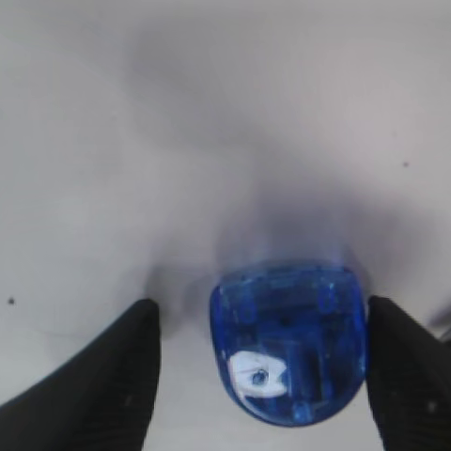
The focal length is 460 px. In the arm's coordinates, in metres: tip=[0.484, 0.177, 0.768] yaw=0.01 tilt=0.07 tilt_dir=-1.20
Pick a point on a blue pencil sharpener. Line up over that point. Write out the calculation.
Blue pencil sharpener: at (288, 342)
Where the gripper would land: (263, 332)
Error right in the image: about 0.006 m
Error up in the image: about 0.008 m (as if seen from straight overhead; perspective puts the point's pixel below the landing spot)
Image right, in the arm's axes = (cos(yaw), sin(yaw)) = (cos(0.01), sin(0.01)) = (1.000, 0.010)
Image up, in the arm's axes = (-sin(yaw), cos(yaw)) = (-0.010, 1.000)
Move = error right * image right + error up * image up = 0.006 * (1.000, 0.010) + 0.008 * (-0.010, 1.000) = (0.006, 0.008) m
New position = tip + move = (0.484, 0.177) + (0.006, 0.008) = (0.490, 0.185) m
Length of the move = sqrt(0.006^2 + 0.008^2) = 0.010 m
Lined up to begin with (within 0.02 m)? 0.010 < 0.02, so yes
